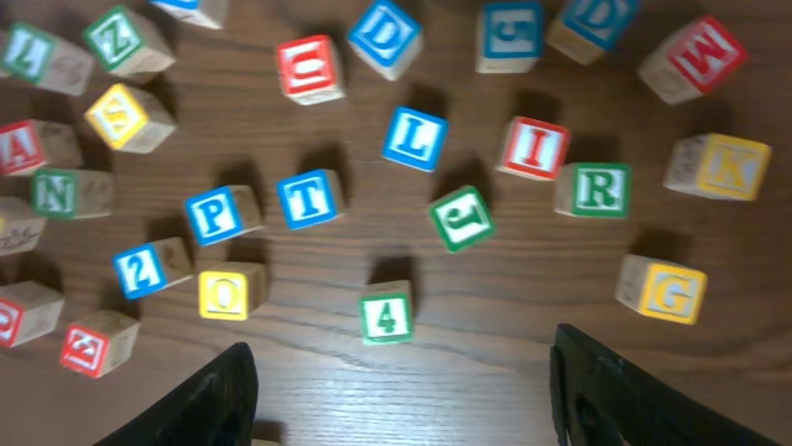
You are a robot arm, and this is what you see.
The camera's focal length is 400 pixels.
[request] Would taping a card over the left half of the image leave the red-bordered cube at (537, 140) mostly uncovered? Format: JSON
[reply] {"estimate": "yes"}
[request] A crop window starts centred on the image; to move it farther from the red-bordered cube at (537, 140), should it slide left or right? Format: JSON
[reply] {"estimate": "left"}
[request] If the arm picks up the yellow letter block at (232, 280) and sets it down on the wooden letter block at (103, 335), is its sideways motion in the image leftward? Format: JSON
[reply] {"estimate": "yes"}
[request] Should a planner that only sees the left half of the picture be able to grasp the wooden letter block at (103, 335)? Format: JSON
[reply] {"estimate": "yes"}
